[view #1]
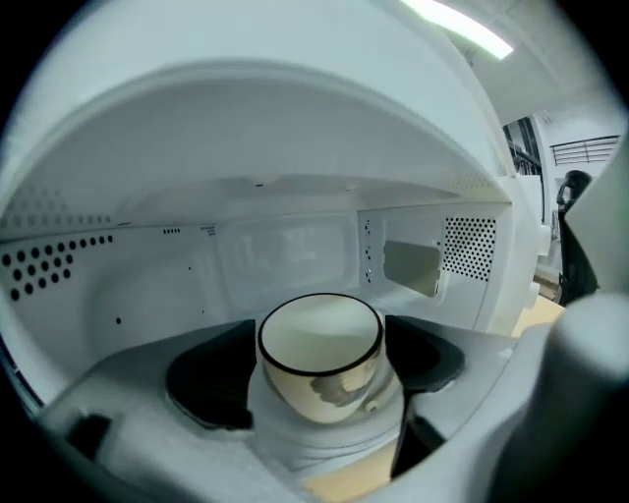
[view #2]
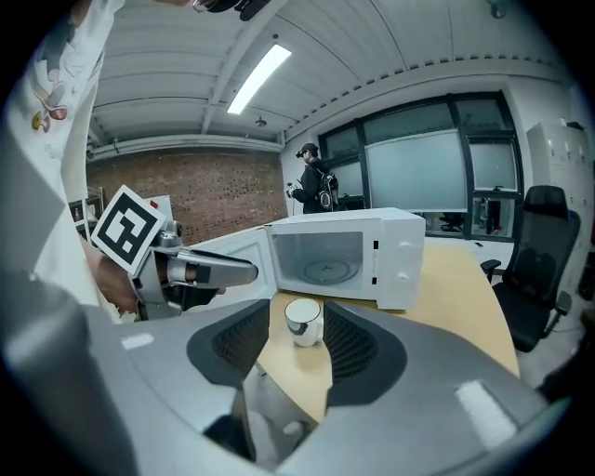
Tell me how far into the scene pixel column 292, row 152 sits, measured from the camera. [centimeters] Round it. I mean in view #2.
299 cm

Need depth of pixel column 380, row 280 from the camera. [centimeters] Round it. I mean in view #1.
28 cm

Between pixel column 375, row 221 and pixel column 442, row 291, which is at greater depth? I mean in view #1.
Pixel column 375, row 221

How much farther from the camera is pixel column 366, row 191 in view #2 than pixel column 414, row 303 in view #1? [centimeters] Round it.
211 cm

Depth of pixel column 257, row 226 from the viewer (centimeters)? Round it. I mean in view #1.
25 cm

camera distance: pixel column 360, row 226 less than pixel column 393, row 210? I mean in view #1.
Nope

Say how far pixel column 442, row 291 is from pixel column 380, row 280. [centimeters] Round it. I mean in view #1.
13 cm

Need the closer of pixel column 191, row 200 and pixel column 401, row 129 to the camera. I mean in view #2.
Pixel column 401, row 129

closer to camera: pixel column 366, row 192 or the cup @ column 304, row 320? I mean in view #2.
The cup @ column 304, row 320

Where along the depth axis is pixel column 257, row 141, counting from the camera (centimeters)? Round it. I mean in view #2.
261 cm

